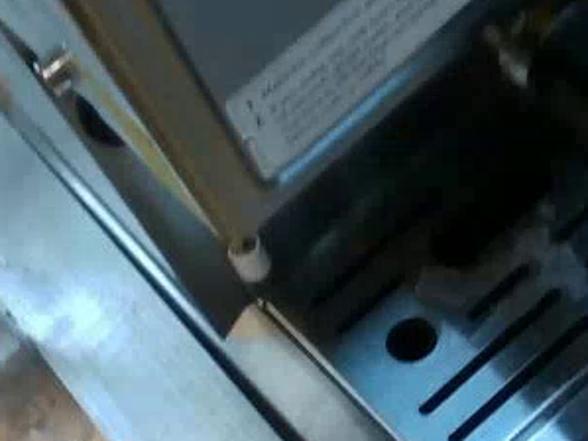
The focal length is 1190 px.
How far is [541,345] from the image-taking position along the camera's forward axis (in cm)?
40.5

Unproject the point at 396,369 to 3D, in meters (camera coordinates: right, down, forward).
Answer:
(0.036, 0.052, 0.417)

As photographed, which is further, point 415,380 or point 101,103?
point 415,380

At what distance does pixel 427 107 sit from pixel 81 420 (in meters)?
0.191

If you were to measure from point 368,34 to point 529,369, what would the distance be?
0.645 feet

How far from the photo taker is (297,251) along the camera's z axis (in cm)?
44.8

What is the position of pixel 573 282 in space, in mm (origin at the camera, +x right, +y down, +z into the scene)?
(98, 21, 414)

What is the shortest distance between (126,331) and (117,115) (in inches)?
8.89

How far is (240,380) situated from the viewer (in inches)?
17.58

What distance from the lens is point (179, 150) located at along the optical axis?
0.226 m

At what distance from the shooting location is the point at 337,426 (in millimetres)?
416

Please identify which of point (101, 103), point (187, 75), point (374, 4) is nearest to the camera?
point (187, 75)

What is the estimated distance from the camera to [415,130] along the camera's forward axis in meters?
0.454

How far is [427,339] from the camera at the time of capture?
42.4 centimetres

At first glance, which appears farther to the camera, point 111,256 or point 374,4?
point 111,256

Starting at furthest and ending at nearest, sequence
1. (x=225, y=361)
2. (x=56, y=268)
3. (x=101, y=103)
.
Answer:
(x=56, y=268) → (x=225, y=361) → (x=101, y=103)

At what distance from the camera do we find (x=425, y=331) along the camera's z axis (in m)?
0.425

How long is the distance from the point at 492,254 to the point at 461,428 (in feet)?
0.222

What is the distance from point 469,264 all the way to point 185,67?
23.6cm

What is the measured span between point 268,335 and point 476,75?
126mm

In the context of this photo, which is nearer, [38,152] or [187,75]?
[187,75]

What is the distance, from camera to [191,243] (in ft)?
1.361

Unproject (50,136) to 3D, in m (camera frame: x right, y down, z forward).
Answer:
(-0.104, -0.035, 0.522)
